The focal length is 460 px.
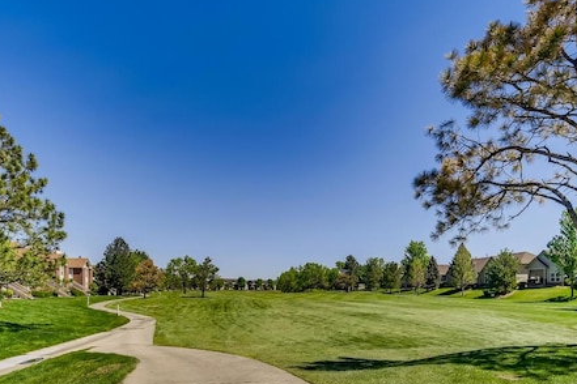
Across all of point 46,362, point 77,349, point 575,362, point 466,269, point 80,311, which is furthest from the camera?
point 466,269

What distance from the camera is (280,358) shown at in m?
15.0

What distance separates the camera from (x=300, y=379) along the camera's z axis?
10769mm

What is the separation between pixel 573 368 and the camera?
9.30m

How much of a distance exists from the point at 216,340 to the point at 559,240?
152 feet

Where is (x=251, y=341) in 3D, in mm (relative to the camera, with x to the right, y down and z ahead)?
(-1783, 7485, 22447)

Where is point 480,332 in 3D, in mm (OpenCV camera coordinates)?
(9165, 6696, 20616)

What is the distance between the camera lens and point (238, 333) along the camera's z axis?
88.6 feet

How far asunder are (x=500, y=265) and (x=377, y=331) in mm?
50108

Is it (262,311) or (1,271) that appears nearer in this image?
(1,271)

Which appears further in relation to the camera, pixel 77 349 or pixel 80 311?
pixel 80 311

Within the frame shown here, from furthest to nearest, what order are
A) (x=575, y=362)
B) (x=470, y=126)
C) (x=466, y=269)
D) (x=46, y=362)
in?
(x=466, y=269), (x=46, y=362), (x=470, y=126), (x=575, y=362)

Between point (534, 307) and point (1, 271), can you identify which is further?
point (534, 307)

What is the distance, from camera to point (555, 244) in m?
52.9

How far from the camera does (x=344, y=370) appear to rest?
11.7 metres

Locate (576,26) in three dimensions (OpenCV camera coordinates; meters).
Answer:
(7.30, -4.18, 11.25)

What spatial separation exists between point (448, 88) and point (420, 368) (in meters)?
7.37

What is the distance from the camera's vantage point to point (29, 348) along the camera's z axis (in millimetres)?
23518

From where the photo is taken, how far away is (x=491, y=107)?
12.3 meters

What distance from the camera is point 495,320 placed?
25377 mm

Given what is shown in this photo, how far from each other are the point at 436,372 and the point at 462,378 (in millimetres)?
840

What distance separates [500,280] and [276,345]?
180 ft

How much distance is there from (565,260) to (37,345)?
5344 cm
